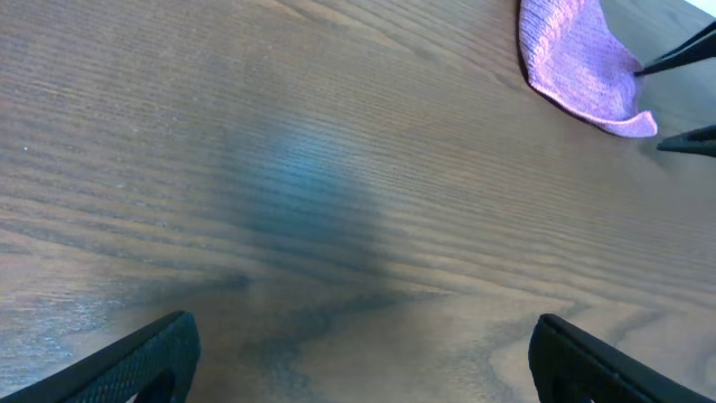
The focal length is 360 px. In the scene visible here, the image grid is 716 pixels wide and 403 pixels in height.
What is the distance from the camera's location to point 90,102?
174mm

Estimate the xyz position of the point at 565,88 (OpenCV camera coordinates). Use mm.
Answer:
(189, -105, 333)

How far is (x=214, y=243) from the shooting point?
0.559 ft

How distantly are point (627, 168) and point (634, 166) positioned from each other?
1.4cm

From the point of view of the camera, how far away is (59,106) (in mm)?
168

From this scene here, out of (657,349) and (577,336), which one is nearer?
(577,336)

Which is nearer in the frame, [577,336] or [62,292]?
[577,336]

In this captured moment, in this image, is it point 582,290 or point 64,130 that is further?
point 582,290

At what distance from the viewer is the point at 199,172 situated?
181 millimetres

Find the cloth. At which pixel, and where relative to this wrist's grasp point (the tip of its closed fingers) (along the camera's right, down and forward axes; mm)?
(576,61), offset (213, -172, 257)

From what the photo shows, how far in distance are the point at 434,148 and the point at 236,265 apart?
0.15 metres

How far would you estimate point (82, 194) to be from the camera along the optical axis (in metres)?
0.16

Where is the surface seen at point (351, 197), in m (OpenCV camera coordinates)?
(-0.005, -0.003, 0.209)

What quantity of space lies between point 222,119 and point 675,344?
1.137 ft

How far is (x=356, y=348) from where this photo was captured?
0.18 m

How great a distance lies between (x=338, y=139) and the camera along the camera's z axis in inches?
8.70

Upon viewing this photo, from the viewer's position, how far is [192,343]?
0.310ft
